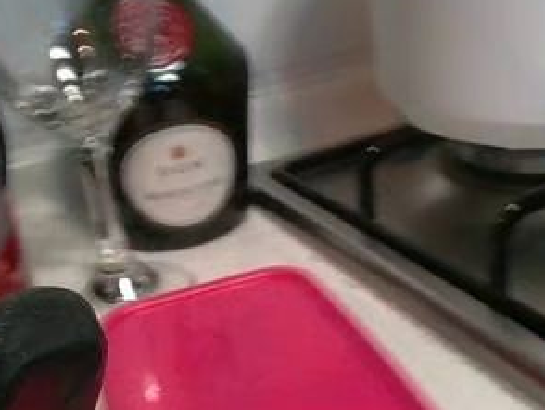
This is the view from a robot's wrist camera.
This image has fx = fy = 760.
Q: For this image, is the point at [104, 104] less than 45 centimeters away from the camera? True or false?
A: true
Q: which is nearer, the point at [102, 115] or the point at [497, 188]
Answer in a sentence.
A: The point at [102, 115] is closer to the camera.
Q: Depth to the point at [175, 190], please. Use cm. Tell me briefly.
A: 37.0 centimeters, roughly.
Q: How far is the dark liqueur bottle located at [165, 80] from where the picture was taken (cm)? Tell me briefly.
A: 35.1 centimeters.
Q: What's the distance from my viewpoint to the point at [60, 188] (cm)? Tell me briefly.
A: 39.8 centimeters, roughly.
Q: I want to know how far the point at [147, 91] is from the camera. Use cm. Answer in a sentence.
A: Its depth is about 34.8 centimeters.
